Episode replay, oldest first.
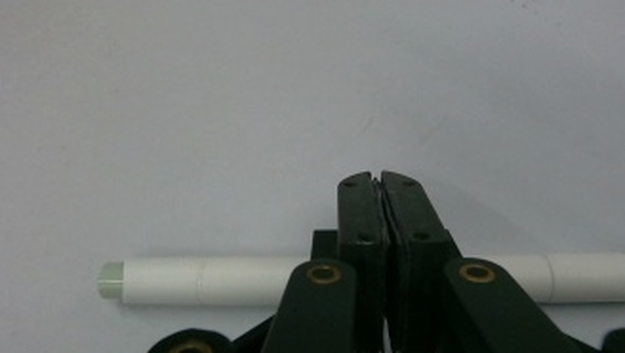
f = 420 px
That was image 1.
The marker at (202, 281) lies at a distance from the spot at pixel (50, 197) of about 6 cm.
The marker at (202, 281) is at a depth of 12 cm.
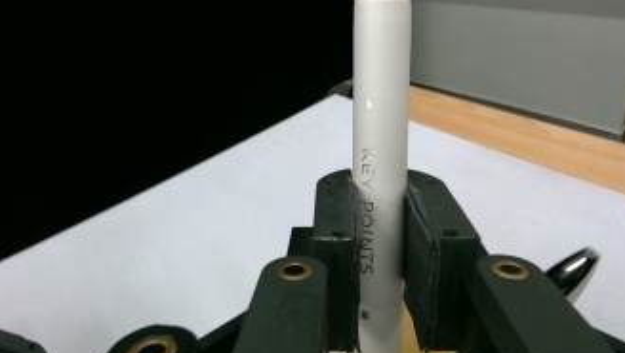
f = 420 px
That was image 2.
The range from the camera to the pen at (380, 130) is 9 cm.
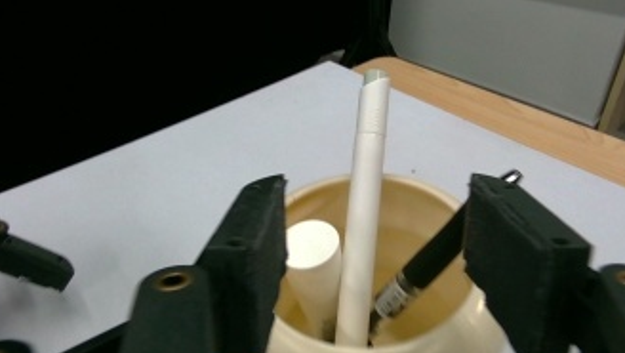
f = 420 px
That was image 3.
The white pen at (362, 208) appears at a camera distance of 15 cm.
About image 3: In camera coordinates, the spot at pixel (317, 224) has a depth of 17 cm.
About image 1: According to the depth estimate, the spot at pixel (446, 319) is 7 cm from the camera.
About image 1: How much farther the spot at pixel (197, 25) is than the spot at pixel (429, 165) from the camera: 4 cm.
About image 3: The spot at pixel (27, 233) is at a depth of 33 cm.
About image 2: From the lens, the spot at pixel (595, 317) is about 20 cm away.
